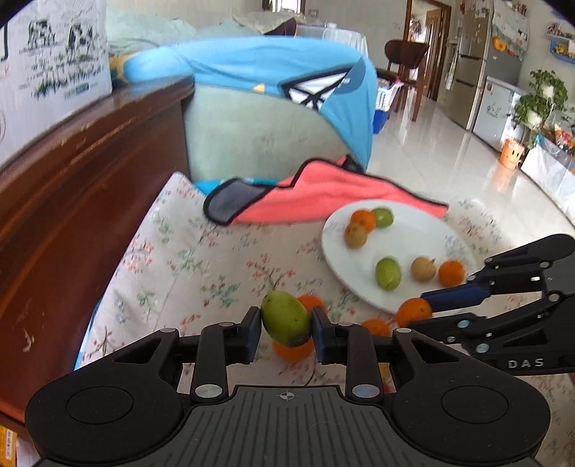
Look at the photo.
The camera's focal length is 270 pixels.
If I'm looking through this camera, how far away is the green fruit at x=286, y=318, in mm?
138
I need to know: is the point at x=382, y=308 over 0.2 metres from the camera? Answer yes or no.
Yes.
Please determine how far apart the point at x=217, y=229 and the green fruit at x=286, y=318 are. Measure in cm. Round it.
23
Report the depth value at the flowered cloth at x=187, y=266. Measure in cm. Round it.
29
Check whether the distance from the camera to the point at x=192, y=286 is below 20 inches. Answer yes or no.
Yes.
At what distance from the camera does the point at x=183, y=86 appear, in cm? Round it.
31
